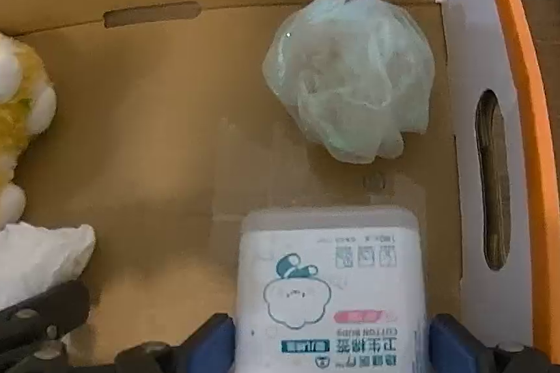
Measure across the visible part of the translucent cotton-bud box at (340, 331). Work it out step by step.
Actual span ≈ 5.3 cm
Opposite edges: (235, 334), (427, 330)
Apparent span = √((427 − 235)² + (334 − 330)²) = 192 px
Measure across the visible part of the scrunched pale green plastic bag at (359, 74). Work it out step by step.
Actual span ≈ 5.8 cm
Opposite edges: (295, 121), (421, 29)
Apparent span = √((421 − 295)² + (121 − 29)²) = 156 px
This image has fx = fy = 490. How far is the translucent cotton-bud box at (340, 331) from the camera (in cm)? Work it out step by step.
Distance = focal length × actual span / apparent span = 490 × 5.3 / 192 = 13.5 cm
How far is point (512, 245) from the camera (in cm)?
14.5
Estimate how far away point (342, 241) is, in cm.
14.0
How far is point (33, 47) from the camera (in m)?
0.230
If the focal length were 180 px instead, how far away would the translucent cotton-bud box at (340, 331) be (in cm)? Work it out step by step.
Distance = focal length × actual span / apparent span = 180 × 5.3 / 192 = 5.0 cm
